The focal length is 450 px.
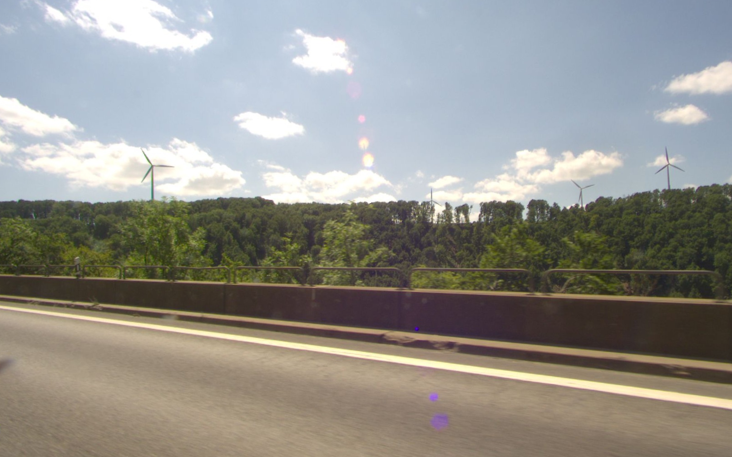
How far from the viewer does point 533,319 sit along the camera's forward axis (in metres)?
6.79

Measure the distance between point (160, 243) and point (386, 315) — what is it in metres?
22.0

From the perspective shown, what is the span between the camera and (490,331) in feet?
23.5

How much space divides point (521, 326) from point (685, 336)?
2.18 metres

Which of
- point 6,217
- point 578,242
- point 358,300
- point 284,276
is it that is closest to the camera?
point 358,300

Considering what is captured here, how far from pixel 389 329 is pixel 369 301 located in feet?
2.28

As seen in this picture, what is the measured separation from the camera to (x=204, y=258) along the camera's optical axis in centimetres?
2486

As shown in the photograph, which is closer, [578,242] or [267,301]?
[267,301]

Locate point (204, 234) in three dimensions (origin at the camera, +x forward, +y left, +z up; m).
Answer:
(23.07, 8.10, -0.32)

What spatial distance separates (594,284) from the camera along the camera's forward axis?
14.1 m

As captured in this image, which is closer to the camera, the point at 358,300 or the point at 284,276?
the point at 358,300

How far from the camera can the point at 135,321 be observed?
10734 millimetres

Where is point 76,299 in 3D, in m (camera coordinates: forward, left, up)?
(15.25, 9.53, -2.26)

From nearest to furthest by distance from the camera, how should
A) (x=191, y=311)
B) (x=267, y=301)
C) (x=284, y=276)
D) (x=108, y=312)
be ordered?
(x=267, y=301) < (x=191, y=311) < (x=108, y=312) < (x=284, y=276)

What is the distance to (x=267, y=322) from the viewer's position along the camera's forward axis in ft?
30.5

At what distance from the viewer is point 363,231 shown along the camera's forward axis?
51.6ft

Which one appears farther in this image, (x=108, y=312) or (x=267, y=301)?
(x=108, y=312)

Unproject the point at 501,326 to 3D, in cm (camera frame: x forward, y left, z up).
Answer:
(710, -222, -154)

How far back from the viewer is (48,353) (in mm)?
7288

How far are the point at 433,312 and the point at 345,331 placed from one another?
65.5 inches

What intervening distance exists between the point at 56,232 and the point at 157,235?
19552 mm

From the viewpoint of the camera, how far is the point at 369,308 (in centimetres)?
860

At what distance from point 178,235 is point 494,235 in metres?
16.4
